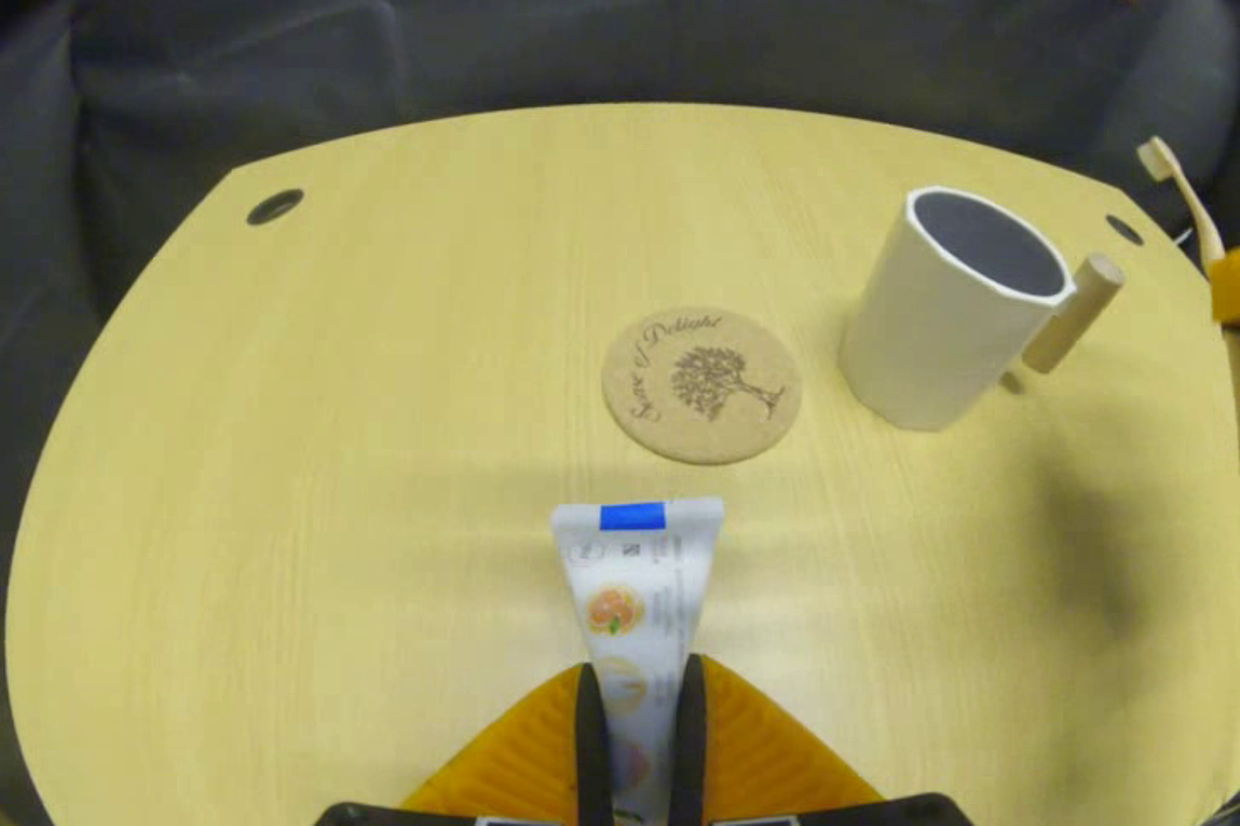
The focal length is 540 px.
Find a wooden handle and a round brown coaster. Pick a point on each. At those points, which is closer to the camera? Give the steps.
Wooden handle: at (1075, 322), depth ≈ 21.3 cm
Round brown coaster: at (697, 370), depth ≈ 27.3 cm
Compare the depths: 21.3 < 27.3
Answer: wooden handle
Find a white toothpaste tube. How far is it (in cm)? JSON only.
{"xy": [636, 549], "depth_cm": 13.2}
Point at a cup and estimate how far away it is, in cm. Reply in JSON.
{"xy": [970, 285], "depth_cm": 17.0}
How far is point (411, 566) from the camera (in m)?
0.221
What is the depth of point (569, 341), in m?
0.286
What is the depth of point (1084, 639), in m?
0.194
